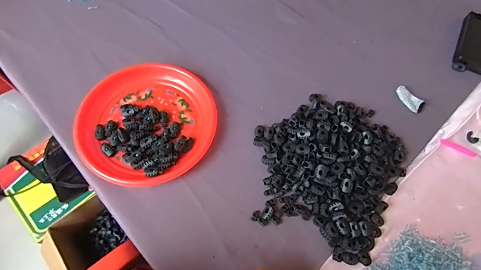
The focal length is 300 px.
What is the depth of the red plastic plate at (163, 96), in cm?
49.7
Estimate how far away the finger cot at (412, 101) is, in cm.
55.5
